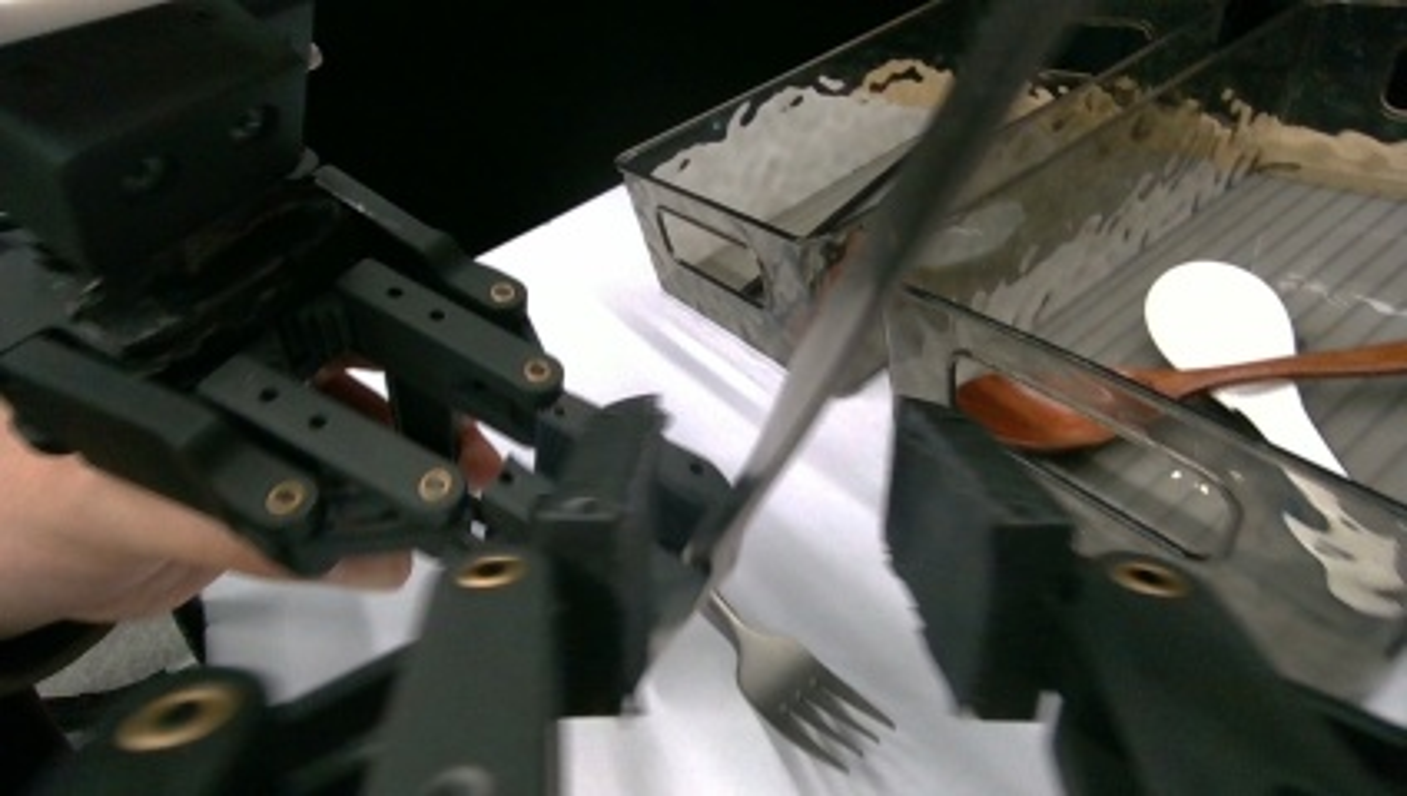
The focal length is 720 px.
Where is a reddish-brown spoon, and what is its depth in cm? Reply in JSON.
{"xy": [1027, 422], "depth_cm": 24.4}
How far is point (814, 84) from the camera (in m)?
0.409
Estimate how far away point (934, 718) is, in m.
0.198
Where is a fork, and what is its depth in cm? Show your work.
Pixel: (808, 704)
Edge pixels: (714, 625), (862, 748)
Apparent size = √((862 − 714)² + (748 − 625)²) = 192 px
Real size ≈ 5.9 cm
Distance = focal length × real size / apparent size = 720 × 5.9 / 192 = 22.1 cm
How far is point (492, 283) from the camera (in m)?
0.159
